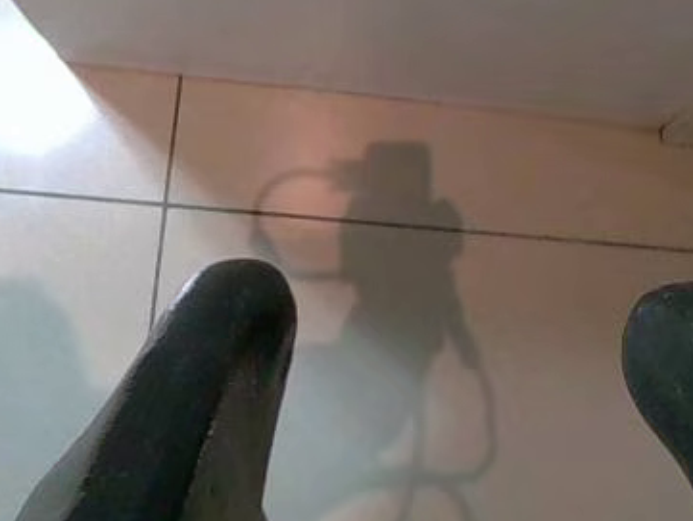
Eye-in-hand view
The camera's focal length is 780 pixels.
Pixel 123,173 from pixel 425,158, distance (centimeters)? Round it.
27 centimeters
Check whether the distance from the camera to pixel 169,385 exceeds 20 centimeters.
No
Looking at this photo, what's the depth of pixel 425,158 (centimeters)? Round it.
70 centimeters
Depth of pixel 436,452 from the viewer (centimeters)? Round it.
67 centimeters
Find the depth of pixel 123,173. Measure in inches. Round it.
27 inches
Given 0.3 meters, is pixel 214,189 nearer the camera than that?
No
